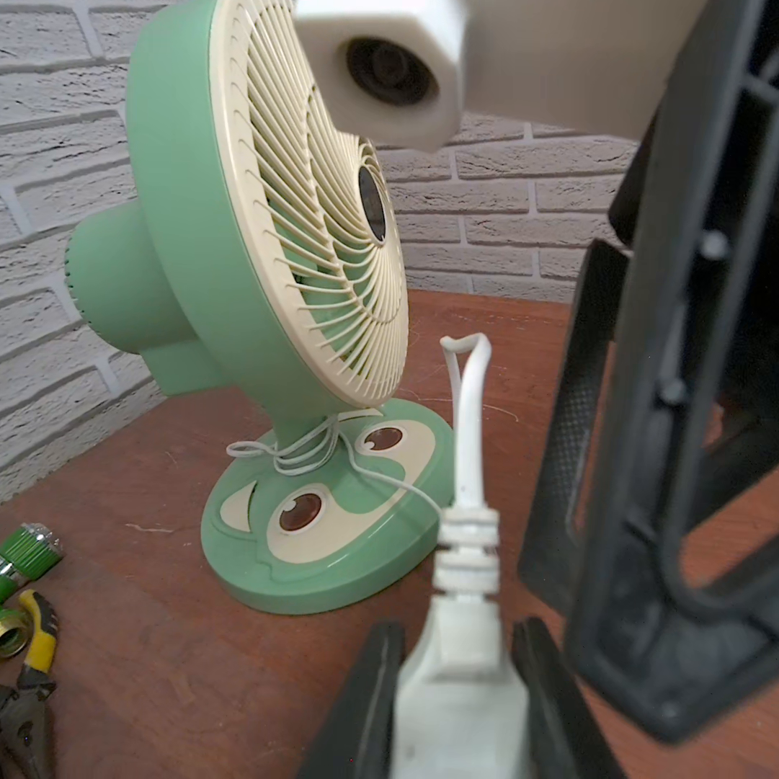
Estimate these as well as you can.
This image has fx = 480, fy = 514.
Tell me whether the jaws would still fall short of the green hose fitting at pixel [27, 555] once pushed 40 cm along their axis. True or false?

false

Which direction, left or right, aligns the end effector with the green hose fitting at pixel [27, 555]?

left

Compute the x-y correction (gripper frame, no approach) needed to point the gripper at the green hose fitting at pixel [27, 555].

left 33.3 cm, then down 20.6 cm

